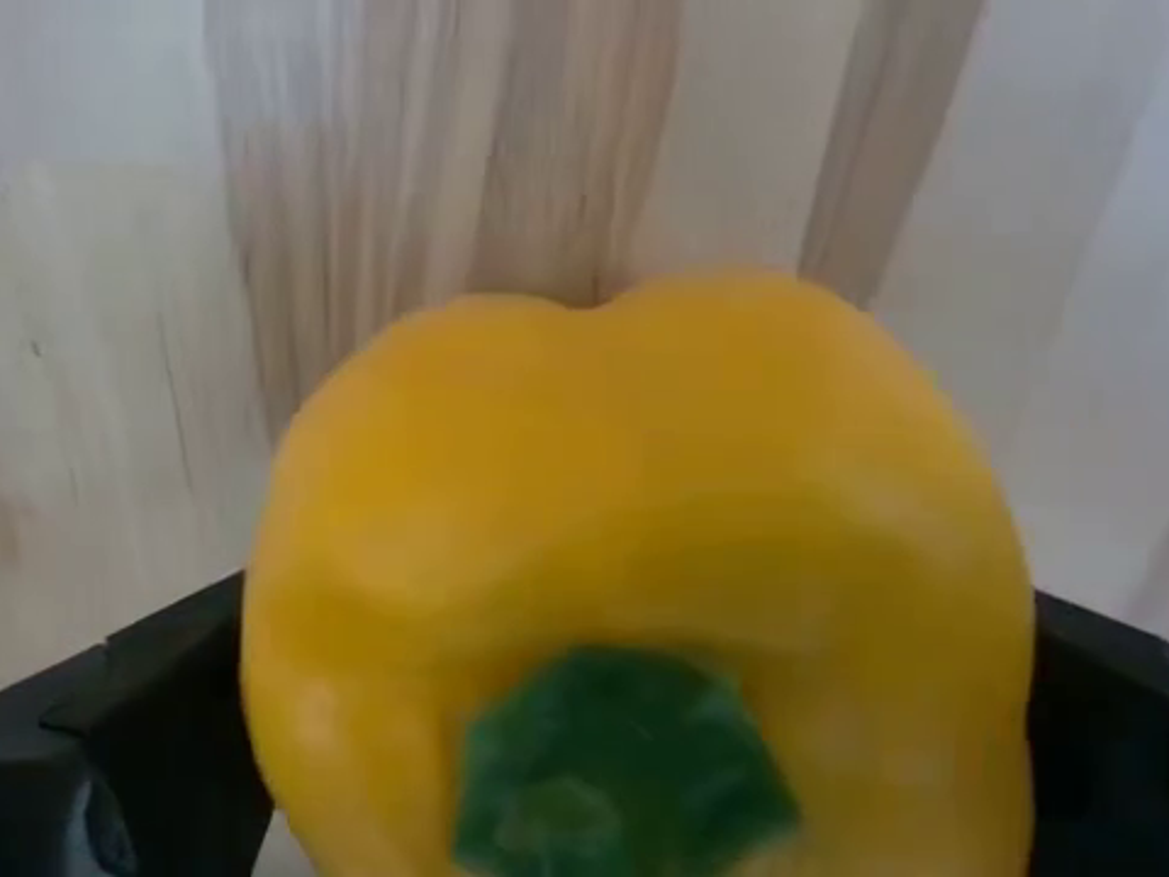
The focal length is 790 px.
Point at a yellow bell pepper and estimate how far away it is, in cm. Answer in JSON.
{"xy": [639, 573], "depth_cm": 6.4}
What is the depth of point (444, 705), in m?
0.07
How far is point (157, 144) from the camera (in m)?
0.11
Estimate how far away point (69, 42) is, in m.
0.11
